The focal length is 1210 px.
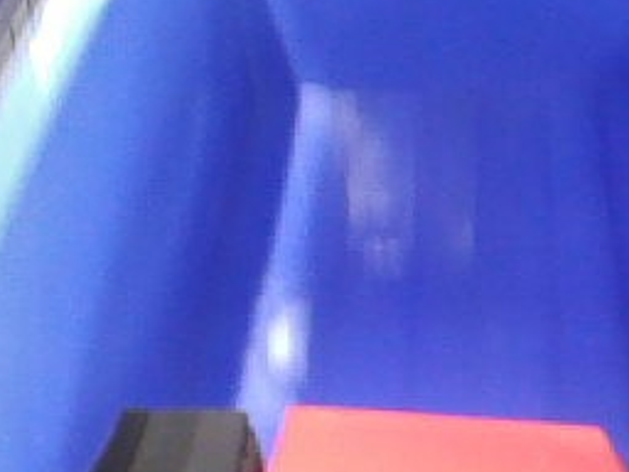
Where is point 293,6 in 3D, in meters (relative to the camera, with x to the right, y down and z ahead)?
(-0.011, -0.118, 0.621)

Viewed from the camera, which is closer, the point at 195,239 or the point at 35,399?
the point at 35,399

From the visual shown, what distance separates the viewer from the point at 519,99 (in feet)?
2.070

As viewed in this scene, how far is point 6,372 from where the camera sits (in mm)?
347

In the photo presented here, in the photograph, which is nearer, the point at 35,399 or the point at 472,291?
the point at 35,399

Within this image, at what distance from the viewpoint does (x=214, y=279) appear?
21.76 inches

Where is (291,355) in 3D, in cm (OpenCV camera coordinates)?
(-0.9, 5.0, 51.8)

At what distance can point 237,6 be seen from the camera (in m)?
0.603

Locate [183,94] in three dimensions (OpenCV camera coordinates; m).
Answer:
(-0.056, -0.061, 0.523)

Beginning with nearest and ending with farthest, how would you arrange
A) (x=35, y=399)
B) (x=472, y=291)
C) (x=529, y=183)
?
(x=35, y=399) → (x=472, y=291) → (x=529, y=183)

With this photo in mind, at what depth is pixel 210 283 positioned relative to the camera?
0.549 m

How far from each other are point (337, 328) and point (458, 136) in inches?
5.56

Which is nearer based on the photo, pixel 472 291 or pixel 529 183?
pixel 472 291

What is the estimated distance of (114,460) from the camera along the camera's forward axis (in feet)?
0.350

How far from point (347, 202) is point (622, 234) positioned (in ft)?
0.434

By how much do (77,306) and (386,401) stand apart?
0.146 meters

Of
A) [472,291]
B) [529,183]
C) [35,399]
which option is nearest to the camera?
[35,399]

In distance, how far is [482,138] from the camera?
61.1 centimetres

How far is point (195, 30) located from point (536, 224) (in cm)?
18.0

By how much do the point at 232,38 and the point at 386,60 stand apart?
8.5cm

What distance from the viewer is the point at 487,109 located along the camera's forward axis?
2.064 ft

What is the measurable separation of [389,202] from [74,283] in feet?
0.714

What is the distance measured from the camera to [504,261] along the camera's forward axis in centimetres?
54.6
